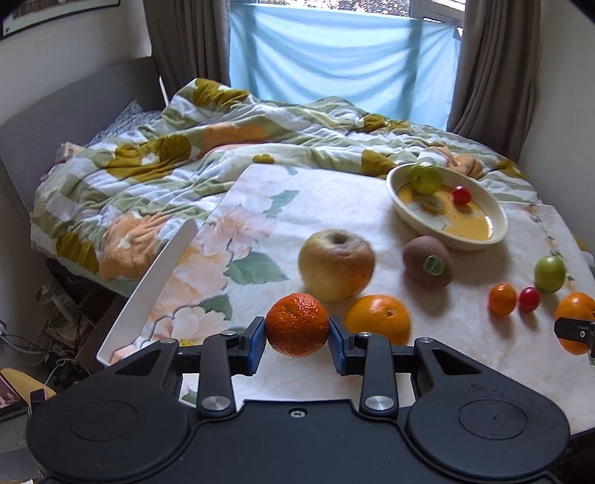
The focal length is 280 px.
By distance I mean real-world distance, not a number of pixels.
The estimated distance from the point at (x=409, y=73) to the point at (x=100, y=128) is 1.606 m.
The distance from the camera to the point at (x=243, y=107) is 0.912 m.
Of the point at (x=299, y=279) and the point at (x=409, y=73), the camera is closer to the point at (x=299, y=279).
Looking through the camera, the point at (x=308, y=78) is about 1.336 m away.
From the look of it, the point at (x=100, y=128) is 0.934 m from the camera.
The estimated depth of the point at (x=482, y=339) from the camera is 0.232 m.
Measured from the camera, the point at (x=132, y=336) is 0.224 m away.
